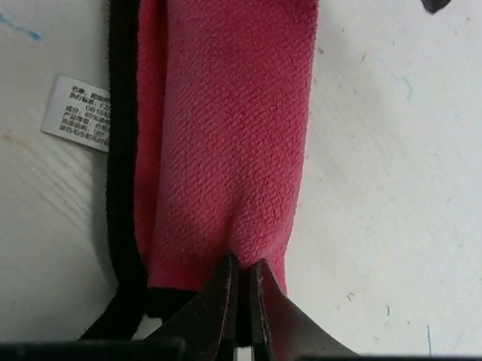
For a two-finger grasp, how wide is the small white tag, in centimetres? About 2.0 cm
